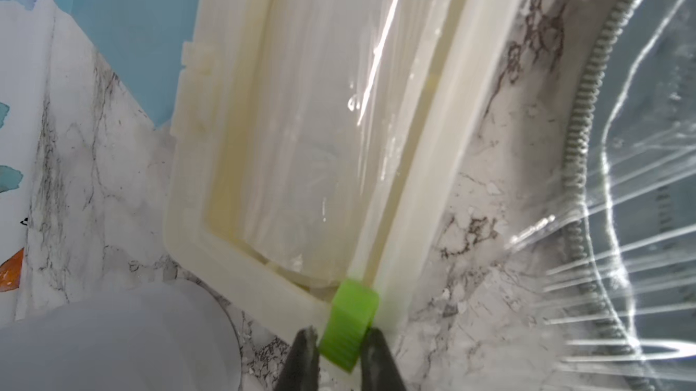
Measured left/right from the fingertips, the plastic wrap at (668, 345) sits 0.123m right.
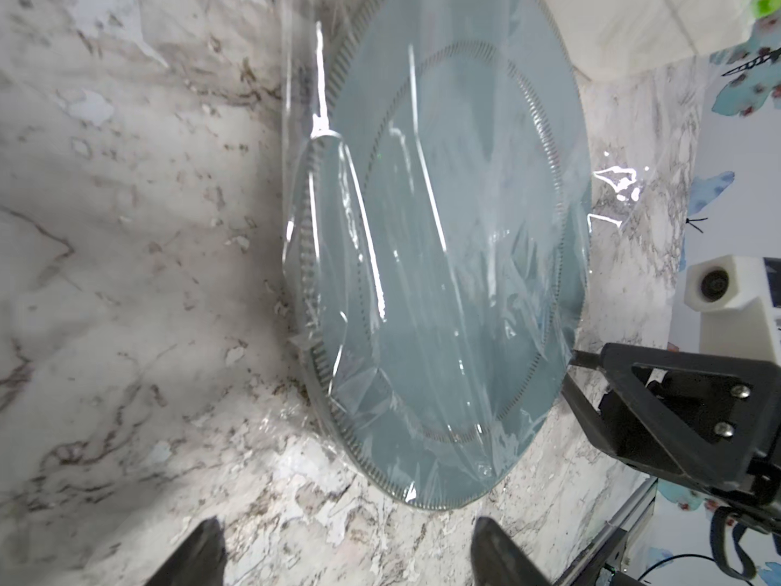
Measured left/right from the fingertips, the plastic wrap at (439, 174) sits 0.038m right.
